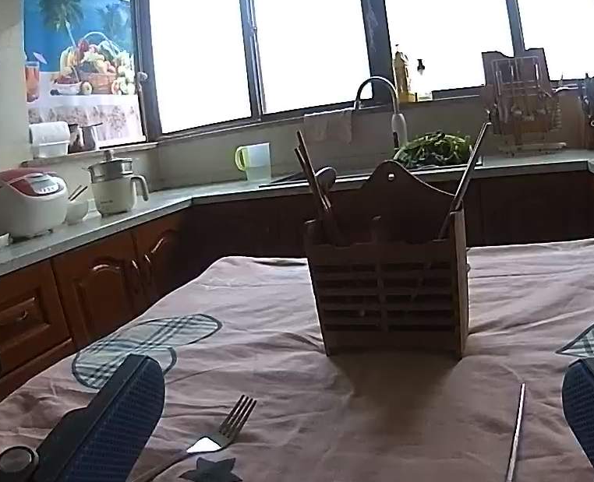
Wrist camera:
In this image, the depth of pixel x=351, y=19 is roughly 2.2m.
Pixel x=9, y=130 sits 1.6m from the camera.
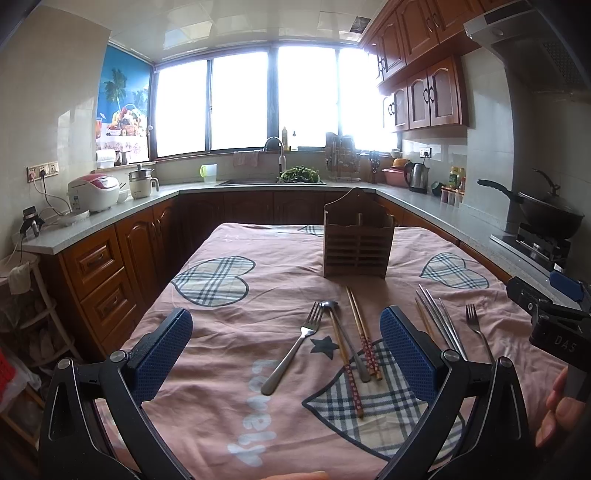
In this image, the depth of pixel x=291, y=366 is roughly 0.3m.
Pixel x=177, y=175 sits 2.0m from the camera.
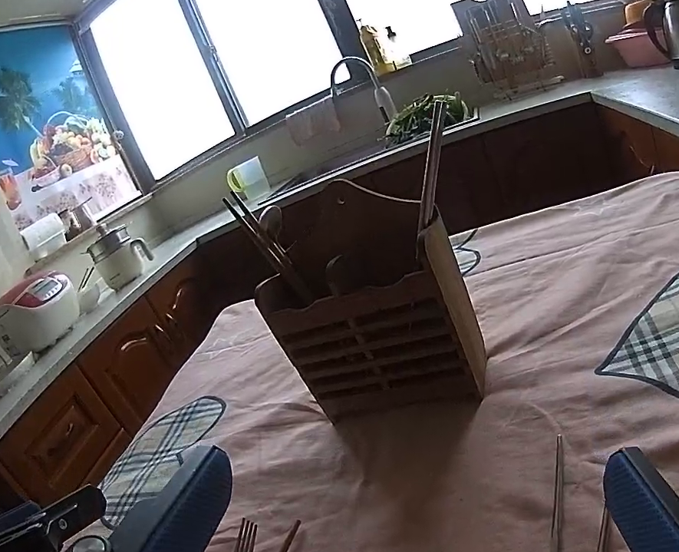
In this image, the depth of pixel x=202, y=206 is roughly 2.3m.
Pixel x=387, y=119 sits 1.8m from the camera.
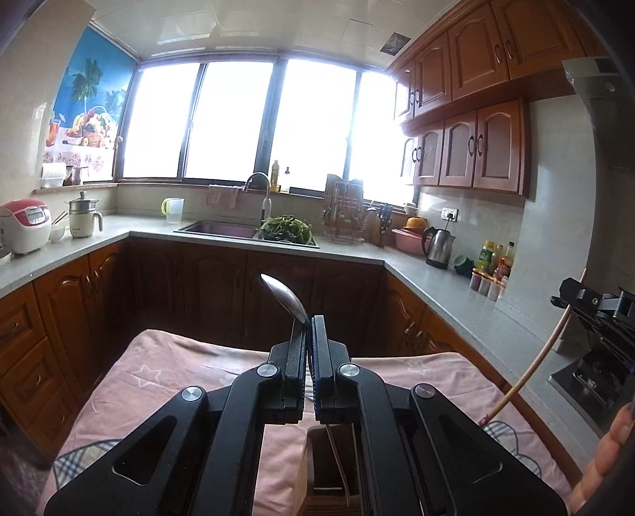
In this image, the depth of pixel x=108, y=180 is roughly 1.5m.
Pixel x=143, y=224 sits 1.3m from the camera.
